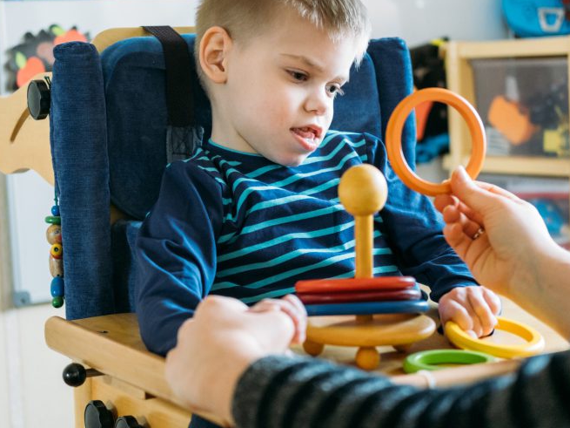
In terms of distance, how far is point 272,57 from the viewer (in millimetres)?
1171

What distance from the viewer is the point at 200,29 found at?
1.30 m

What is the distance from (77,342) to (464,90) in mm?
1711

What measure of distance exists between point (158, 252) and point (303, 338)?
0.32 m

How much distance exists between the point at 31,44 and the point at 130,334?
109 cm

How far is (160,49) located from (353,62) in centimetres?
28

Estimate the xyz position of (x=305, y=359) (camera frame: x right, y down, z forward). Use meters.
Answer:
(0.01, 0.09, 0.60)

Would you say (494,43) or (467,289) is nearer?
(467,289)

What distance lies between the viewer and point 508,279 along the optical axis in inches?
35.9

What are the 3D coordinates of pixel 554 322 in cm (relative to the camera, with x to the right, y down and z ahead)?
(24, 10, 86)

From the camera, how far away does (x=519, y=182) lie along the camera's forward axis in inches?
98.9

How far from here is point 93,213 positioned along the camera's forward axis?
120cm

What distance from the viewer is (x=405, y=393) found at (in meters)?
0.54

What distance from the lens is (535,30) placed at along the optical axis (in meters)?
2.62

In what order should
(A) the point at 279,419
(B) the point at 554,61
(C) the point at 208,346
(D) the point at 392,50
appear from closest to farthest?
(A) the point at 279,419, (C) the point at 208,346, (D) the point at 392,50, (B) the point at 554,61

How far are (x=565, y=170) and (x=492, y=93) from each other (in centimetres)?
30

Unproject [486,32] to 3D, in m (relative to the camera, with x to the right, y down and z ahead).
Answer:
(0.57, -0.51, 2.67)

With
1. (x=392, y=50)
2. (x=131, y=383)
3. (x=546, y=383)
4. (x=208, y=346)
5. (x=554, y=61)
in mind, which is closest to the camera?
(x=546, y=383)

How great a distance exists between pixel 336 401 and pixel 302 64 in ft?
2.23

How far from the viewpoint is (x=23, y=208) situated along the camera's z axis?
1997mm

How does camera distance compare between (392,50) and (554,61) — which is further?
(554,61)

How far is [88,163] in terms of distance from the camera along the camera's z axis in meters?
1.20
